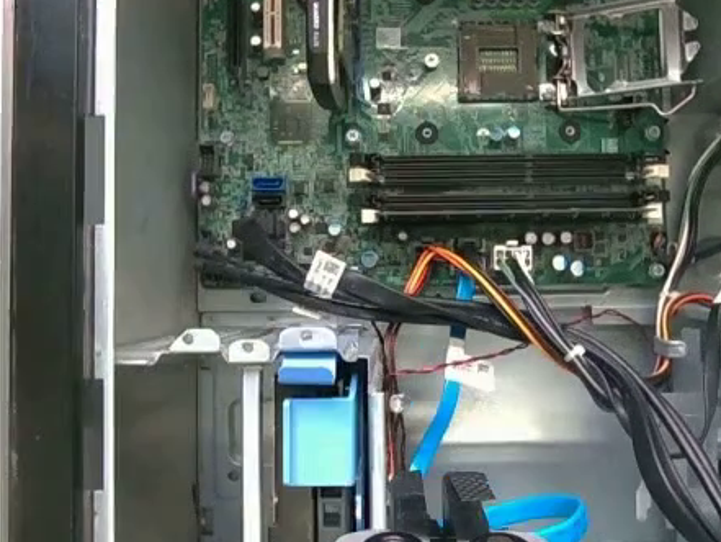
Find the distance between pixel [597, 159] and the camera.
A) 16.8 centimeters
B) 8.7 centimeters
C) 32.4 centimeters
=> C
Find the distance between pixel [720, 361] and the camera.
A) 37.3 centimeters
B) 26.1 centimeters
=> B
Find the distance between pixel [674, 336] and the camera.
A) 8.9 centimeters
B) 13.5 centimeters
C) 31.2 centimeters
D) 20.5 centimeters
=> C
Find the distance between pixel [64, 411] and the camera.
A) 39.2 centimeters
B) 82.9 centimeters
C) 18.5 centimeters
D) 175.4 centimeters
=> C
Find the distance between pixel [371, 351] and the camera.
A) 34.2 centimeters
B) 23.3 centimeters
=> B
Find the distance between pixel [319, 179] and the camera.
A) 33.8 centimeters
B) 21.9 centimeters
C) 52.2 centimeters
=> A
